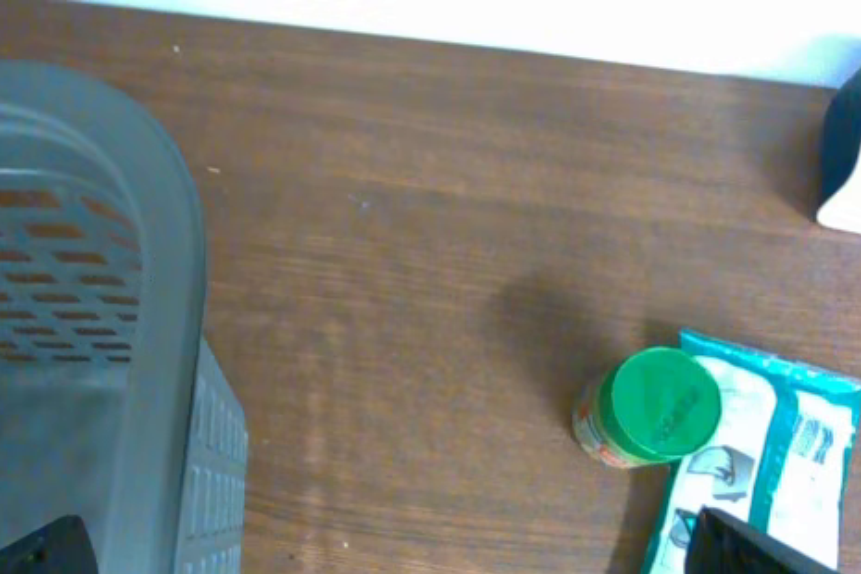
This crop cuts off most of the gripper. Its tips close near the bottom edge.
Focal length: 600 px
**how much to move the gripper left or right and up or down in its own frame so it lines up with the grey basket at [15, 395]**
left by 263mm / down by 148mm

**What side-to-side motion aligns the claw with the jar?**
right by 151mm

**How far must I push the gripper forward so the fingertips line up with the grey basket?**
~283mm

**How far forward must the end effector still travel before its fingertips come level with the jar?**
~229mm

